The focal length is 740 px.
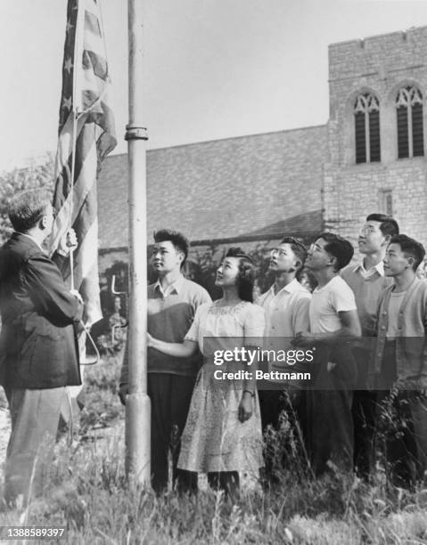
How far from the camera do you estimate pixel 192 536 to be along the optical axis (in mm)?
3195

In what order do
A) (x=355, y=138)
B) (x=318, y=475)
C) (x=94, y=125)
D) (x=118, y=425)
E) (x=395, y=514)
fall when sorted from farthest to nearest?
(x=355, y=138) > (x=118, y=425) > (x=94, y=125) > (x=318, y=475) > (x=395, y=514)

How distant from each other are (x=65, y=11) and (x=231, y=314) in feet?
8.22

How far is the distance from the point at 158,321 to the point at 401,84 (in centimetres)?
1170

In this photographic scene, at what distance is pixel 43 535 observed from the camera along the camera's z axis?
10.9 feet

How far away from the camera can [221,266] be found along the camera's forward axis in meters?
4.02

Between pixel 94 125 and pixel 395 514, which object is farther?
pixel 94 125

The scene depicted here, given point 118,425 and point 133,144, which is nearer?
point 133,144

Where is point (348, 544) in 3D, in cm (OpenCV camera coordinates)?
(55, 111, 304)

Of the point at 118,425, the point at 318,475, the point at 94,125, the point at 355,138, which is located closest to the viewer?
the point at 318,475

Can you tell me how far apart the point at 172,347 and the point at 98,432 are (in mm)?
2044

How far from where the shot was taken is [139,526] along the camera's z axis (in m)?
3.22

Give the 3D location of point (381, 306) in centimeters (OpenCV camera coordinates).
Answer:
(90, 18, 395)

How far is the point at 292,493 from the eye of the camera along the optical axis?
3551 mm

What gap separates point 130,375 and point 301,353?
93 cm

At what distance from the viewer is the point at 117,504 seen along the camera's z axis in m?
3.40

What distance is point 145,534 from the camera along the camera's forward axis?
316cm

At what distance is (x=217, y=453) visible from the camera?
12.5 feet

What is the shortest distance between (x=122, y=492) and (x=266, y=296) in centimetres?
133

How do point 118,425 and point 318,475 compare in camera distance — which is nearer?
point 318,475

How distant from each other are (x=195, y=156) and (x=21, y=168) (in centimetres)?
961

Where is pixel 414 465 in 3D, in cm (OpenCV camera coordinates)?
(101, 97, 373)

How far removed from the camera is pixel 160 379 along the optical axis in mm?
4094
